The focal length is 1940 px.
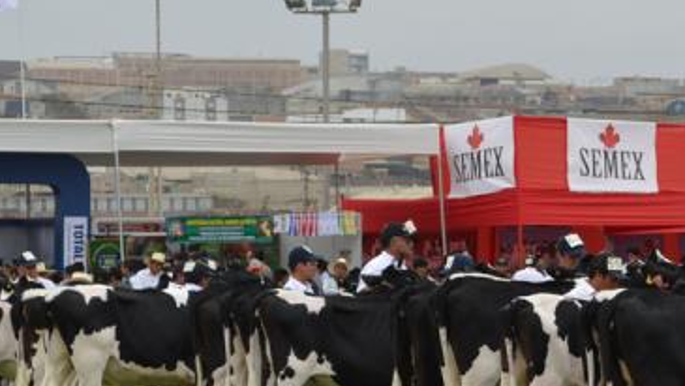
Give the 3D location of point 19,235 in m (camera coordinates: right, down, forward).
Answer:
(-6.20, 0.82, 37.78)

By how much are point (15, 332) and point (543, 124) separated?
1694cm

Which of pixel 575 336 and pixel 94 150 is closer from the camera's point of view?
pixel 575 336

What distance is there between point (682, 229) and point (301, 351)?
22130mm

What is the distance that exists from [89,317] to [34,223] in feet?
61.9

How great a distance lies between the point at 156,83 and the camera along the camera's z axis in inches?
2744

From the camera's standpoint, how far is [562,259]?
1637 centimetres

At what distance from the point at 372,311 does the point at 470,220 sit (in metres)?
19.9

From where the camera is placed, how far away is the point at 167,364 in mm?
19278

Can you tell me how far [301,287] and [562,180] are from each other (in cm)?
1764

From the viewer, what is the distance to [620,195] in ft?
120

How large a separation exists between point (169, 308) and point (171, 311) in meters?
0.05

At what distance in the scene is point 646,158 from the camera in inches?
1467

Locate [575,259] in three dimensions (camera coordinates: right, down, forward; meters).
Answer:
(1.98, 0.57, 16.41)

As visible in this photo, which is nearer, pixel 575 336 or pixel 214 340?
pixel 575 336

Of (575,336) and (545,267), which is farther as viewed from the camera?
(545,267)

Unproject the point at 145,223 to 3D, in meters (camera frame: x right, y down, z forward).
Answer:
(-4.77, 0.76, 47.49)

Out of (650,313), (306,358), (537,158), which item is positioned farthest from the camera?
(537,158)

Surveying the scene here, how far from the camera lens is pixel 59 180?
36576mm

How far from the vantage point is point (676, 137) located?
37.6m

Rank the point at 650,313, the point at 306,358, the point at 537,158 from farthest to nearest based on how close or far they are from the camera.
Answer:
the point at 537,158
the point at 306,358
the point at 650,313

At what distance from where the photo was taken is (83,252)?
1431 inches

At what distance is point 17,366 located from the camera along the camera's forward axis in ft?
67.0
